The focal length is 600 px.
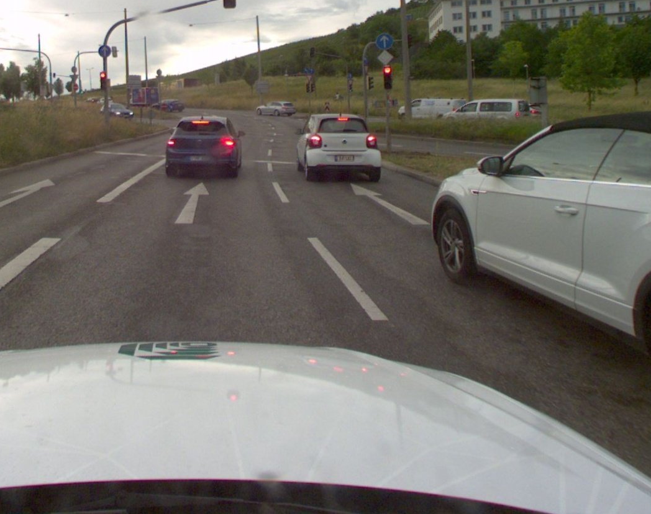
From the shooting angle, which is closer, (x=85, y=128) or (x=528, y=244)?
(x=528, y=244)

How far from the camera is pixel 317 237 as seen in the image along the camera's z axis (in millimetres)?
7723

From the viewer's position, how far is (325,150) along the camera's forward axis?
45.2 feet

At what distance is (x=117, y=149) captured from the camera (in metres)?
21.6

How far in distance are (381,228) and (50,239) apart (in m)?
4.27

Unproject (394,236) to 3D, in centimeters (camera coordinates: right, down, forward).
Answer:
(75, -27, 793)

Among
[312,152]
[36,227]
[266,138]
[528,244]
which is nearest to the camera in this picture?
[528,244]

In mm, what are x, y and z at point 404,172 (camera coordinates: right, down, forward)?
(1803, -2100, 16007)

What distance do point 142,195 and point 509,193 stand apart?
742 cm

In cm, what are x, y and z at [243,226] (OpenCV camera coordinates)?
(-114, -37, 833)

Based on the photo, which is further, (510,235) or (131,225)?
(131,225)

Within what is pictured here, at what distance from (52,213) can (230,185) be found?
472 centimetres

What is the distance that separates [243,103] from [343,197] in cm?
6949

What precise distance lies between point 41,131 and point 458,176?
15.7 m

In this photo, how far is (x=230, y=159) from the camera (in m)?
13.9

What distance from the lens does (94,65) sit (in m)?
24.8

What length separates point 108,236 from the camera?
7.29 metres

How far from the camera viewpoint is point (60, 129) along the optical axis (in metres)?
20.0

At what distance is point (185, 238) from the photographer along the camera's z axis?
24.2 feet

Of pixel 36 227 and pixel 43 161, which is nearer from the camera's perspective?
pixel 36 227

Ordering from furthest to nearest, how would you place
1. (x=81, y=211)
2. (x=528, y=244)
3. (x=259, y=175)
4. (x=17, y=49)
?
(x=17, y=49)
(x=259, y=175)
(x=81, y=211)
(x=528, y=244)

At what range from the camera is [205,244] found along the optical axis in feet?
23.0

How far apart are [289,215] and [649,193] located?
5.92 meters
